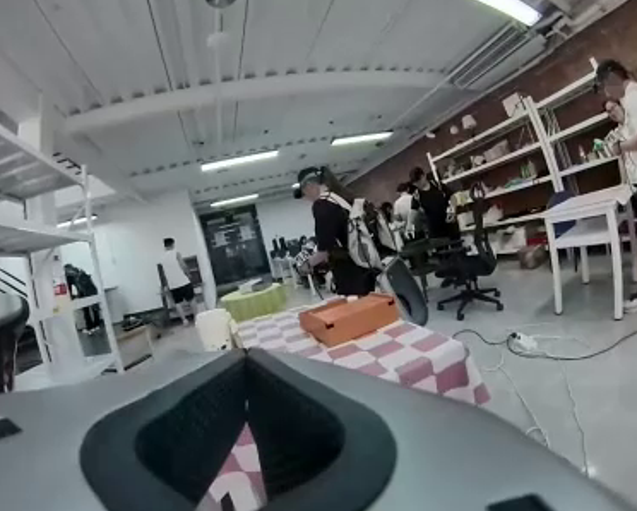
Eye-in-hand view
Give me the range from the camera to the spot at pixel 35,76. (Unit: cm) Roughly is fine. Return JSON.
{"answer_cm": 98}
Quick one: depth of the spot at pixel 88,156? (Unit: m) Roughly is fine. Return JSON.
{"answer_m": 2.20}
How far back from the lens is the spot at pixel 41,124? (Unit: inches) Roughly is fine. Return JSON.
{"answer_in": 47}
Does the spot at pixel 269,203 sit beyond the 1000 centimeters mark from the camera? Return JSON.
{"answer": false}
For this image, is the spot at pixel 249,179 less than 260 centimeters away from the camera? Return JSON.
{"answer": false}
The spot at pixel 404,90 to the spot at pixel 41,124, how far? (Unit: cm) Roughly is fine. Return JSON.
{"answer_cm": 476}
